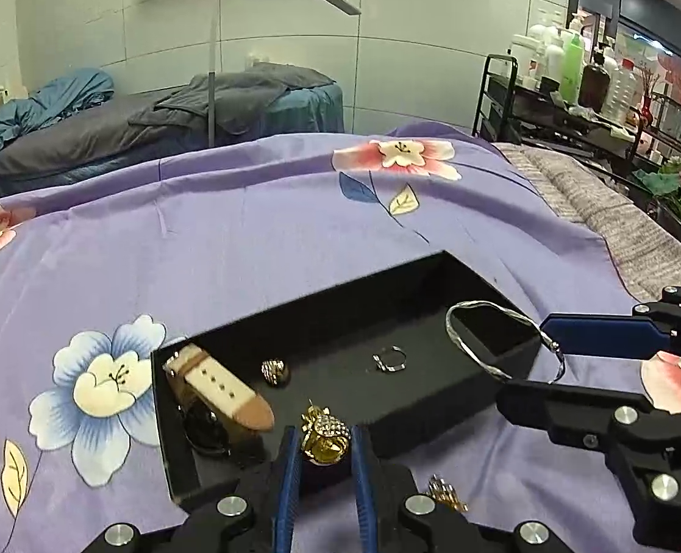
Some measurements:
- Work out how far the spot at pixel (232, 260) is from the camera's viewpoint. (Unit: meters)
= 0.319
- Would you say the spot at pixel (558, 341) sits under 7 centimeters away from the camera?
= no
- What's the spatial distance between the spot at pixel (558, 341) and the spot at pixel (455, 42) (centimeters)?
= 134.4
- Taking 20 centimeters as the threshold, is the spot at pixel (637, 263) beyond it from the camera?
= yes
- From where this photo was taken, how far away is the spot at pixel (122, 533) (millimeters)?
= 55
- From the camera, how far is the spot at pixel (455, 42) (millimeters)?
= 1109
